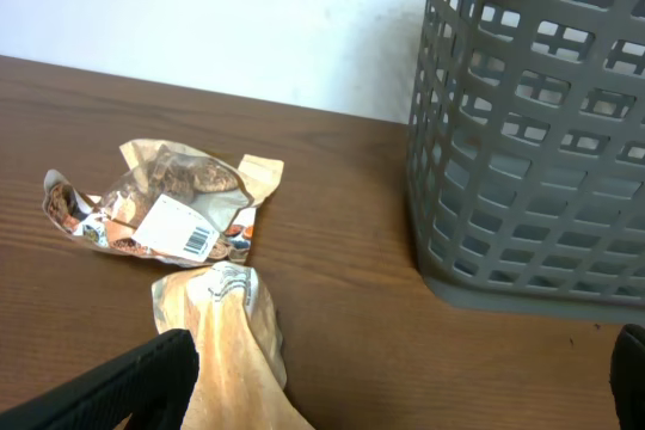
If you slide a card upward over the picture from the bottom, which of the barcode label seen at (177, 232) or the pale tan packet seen at (212, 300) disappears sooner?
A. the barcode label
B. the pale tan packet
B. the pale tan packet

If you index the photo as a matrix with rows counted from the top, does the pale tan packet seen at (212, 300) sit in an earlier row than the barcode label seen at (177, 232)?
A. no
B. yes
A. no

